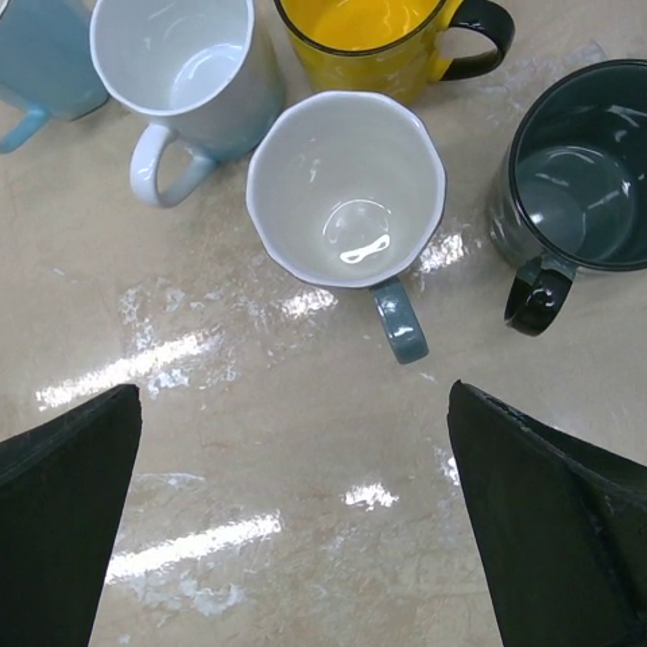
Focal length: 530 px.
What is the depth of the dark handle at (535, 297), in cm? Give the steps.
Physical size: about 3.2 cm
Opposite edges: (519, 331), (551, 267)
Apparent size = sqrt((551 - 519)^2 + (331 - 267)^2) = 72 px
Depth = focal length * physical size / apparent size = 530 * 3.2 / 72 = 23.6 cm
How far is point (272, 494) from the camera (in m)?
0.338
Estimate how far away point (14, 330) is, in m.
0.373
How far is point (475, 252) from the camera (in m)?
0.317
